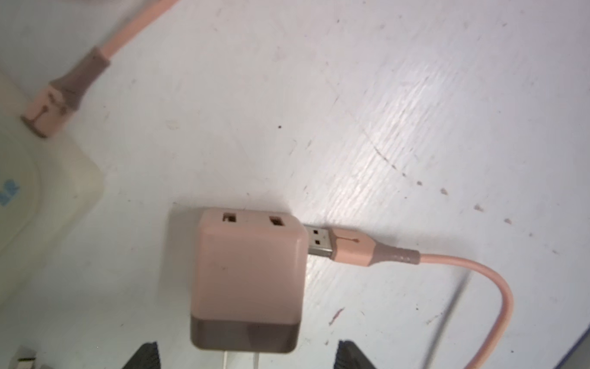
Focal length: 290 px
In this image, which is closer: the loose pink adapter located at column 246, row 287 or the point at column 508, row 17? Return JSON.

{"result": "loose pink adapter located at column 246, row 287"}

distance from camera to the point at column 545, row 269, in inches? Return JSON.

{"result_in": 6.2}

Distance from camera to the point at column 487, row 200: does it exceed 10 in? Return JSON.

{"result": false}

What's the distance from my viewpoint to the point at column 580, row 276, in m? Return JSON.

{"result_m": 0.161}

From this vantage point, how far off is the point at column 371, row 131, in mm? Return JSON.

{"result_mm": 125}

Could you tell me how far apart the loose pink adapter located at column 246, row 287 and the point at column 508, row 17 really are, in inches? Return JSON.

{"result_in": 5.4}

